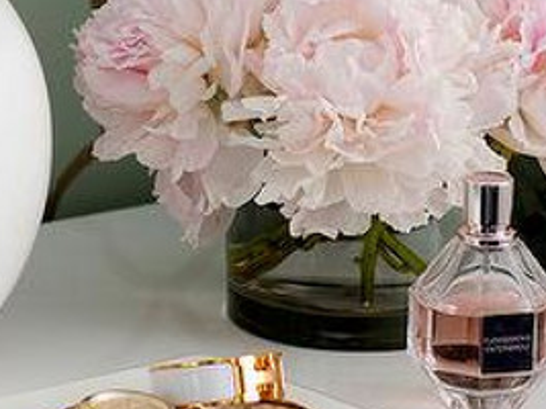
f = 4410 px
Can you tell how far the perfume bottle is from the camera? -> 1.96 m.
What's the camera depth reading for the green glass vase? -> 2.08 m.
Estimate the camera's range to the pink peony bouquet. -> 1.98 m.
How far back from the lens is the spot at (x=174, y=309)? -> 2.14 m.
Tell me how far it is between the green glass vase at (x=324, y=283) and the pink peony bouquet at (x=371, y=68). -> 0.15 m.
distance from the perfume bottle at (x=485, y=309) to the spot at (x=264, y=234)? -> 0.16 m.
How far away from the viewer does the spot at (x=373, y=334) sit? -> 2.07 m.
